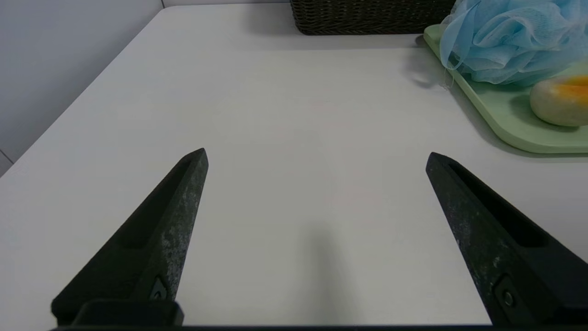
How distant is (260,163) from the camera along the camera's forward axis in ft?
0.809

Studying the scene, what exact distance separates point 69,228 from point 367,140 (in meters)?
0.240

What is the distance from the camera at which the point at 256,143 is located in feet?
0.870

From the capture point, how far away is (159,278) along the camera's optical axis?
7.5 cm

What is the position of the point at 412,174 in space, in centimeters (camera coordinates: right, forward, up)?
(9.4, 23.3, -0.5)

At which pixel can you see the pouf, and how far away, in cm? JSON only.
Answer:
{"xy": [510, 39], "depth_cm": 26.9}

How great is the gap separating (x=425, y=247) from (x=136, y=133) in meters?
0.266

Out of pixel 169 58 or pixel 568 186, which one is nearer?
pixel 568 186

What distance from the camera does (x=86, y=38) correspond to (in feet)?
1.258

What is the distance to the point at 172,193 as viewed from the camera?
0.306 feet

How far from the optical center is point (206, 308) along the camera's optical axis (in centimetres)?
16.5

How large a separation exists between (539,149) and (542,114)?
0.048m

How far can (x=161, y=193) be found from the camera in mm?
92

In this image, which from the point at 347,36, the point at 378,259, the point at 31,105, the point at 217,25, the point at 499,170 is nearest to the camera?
the point at 378,259

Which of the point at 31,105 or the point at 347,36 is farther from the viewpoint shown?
the point at 347,36

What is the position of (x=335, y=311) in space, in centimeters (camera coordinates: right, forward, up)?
(2.3, 16.2, -7.9)

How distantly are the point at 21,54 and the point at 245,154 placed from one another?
0.869 ft

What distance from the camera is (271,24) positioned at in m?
0.475
